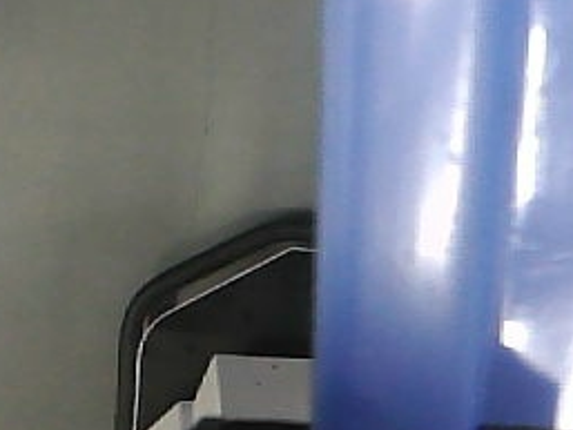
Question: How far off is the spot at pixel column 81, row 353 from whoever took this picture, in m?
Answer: 1.095

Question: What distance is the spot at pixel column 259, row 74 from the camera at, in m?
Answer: 1.039

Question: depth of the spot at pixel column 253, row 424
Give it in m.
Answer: 0.109

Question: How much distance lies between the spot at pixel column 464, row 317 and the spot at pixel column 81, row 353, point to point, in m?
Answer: 1.026

